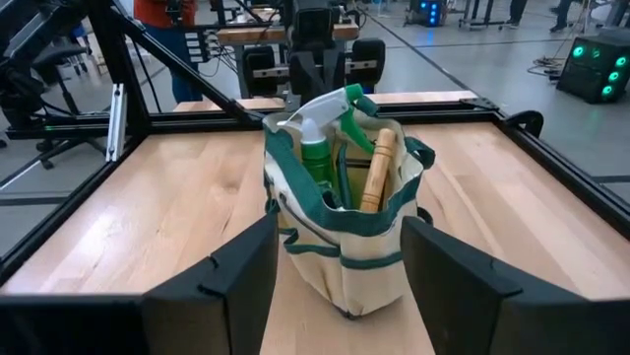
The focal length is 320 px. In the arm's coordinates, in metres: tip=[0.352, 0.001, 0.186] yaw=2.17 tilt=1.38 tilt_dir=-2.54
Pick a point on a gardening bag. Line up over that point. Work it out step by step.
Gardening bag: at (340, 258)
Spot straight below the gripper: below the picture
Offset right in the picture ~ 0.003 m
Offset up in the picture ~ 0.084 m
Picture right, in the arm's axes = (cos(yaw), sin(yaw)) = (cos(2.17), sin(2.17)) = (-0.564, 0.826)
Picture up, in the arm's axes = (-sin(yaw), cos(yaw)) = (-0.826, -0.564)
Move = offset right * picture right + offset up * picture up = 0.003 * (-0.564, 0.826) + 0.084 * (-0.826, -0.564) = (-0.071, -0.045) m
Goal = tip + move = (0.352, 0.001) + (-0.071, -0.045) = (0.281, -0.044) m
Length of the move = sqrt((-0.071)**2 + (-0.045)**2) = 0.084 m
Already lined up (within 0.02 m)? 0.084 >= 0.02, so no
